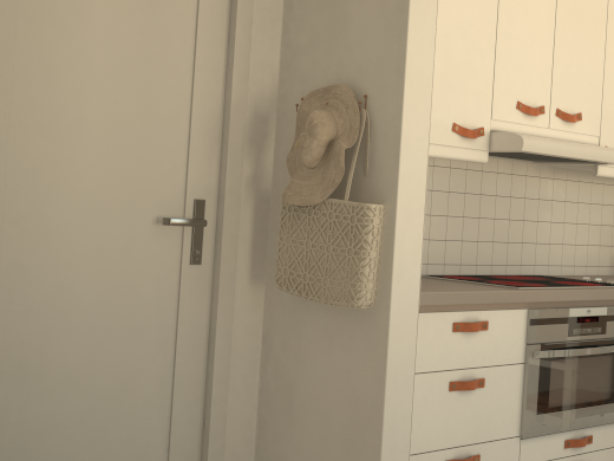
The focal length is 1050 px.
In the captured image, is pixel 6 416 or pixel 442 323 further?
pixel 442 323

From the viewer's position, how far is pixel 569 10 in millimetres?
4011

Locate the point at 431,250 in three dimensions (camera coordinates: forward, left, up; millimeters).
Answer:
(4072, -487, -76)

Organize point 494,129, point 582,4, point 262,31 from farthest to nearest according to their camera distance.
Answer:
point 582,4 → point 494,129 → point 262,31

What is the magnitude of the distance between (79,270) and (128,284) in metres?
0.17

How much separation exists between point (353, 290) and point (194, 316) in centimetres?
60

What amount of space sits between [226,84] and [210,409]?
1054 millimetres

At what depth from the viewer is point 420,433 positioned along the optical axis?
3285 mm

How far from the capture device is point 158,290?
3.35 m

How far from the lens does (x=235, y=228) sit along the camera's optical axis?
347cm

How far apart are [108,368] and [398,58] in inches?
50.4

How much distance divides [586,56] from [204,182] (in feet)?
5.52

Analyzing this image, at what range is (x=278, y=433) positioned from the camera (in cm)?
349

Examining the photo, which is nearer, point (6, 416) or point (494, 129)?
point (6, 416)

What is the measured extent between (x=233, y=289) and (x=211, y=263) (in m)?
0.11

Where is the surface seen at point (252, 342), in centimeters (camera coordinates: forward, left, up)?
(355, 18, -37)

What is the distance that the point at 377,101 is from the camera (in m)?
3.17

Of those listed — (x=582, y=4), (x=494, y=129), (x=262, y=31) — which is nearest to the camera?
(x=262, y=31)

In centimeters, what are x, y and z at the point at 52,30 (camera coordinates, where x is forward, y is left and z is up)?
(308, 73, 58)

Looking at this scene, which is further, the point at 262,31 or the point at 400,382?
the point at 262,31

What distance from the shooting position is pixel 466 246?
4.20 m

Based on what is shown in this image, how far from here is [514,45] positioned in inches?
150

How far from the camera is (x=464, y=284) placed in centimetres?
367
